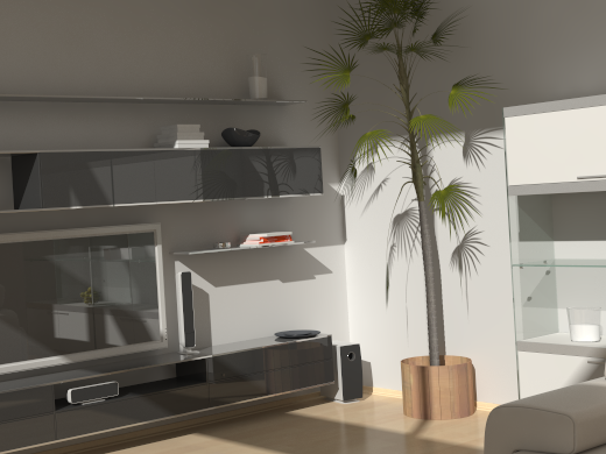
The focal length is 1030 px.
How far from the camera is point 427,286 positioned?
6.31 metres

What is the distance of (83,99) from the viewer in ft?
18.3

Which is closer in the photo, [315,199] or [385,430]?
[385,430]

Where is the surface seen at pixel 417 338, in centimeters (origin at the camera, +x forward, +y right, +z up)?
(674, 73, -71)

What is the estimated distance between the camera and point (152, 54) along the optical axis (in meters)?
6.07

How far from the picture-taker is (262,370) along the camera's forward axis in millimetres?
6225

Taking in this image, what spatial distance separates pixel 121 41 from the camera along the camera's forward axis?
5920mm

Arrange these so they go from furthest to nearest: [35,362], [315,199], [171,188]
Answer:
[315,199], [171,188], [35,362]

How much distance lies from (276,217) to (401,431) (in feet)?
5.37

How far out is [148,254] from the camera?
19.4 feet

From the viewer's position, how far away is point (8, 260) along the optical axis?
530 centimetres

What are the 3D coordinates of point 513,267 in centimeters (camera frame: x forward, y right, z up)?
(572, 112, -21)

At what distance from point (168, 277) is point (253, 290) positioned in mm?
677

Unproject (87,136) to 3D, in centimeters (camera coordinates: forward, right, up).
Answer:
(575, -121, 51)

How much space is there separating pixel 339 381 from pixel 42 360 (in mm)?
2094

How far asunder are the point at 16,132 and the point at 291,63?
6.93ft

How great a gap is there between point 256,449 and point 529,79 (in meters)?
2.58

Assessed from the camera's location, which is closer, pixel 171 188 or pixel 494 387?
pixel 171 188

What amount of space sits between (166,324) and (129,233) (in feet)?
1.92

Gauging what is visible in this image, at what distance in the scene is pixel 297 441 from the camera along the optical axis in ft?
18.8

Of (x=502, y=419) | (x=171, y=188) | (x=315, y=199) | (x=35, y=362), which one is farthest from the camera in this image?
(x=315, y=199)

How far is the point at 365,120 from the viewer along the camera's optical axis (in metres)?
6.95
